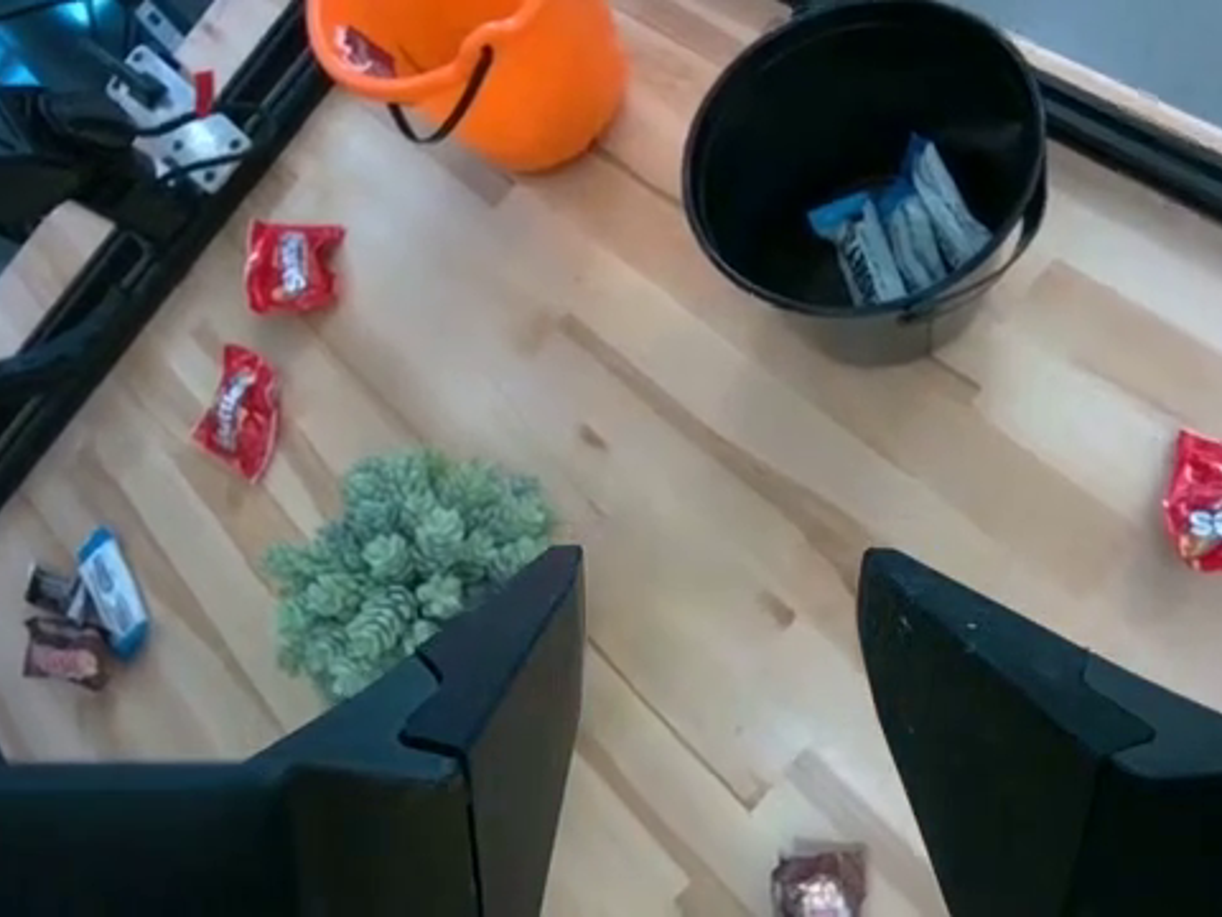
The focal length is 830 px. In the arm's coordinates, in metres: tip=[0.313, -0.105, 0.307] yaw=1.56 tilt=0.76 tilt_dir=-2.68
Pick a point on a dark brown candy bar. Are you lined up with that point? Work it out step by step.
Dark brown candy bar: pixel (818, 882)
Spot straight below the gripper: (952, 676)
Error right in the image: about -0.063 m
Error up in the image: about -0.089 m
Image right, in the arm's axes = (cos(yaw), sin(yaw)) = (cos(1.56), sin(1.56)) = (0.011, 1.000)
Image up, in the arm's axes = (-sin(yaw), cos(yaw)) = (-1.000, 0.011)
Move = error right * image right + error up * image up = -0.063 * (0.011, 1.000) + (-0.089) * (-1.000, 0.011) = (0.088, -0.064) m
New position = tip + move = (0.313, -0.105) + (0.088, -0.064) = (0.401, -0.169) m
Length of the move = sqrt(0.088^2 + (-0.064)^2) = 0.109 m
Lined up (within 0.02 m)? 0.109 >= 0.02, so no
